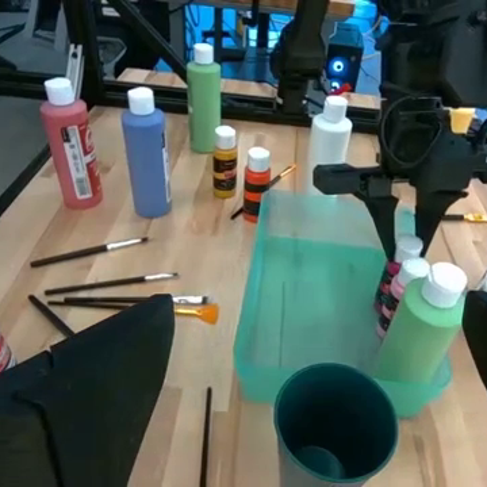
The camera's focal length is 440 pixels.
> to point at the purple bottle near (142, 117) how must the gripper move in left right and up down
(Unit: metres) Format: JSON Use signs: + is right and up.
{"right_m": -0.176, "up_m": 0.013}
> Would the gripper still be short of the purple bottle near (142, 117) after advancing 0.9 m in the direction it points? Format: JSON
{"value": false}
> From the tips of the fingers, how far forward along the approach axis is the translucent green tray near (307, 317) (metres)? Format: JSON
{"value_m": 0.326}
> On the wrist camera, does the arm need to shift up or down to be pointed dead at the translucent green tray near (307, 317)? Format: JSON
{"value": "down"}
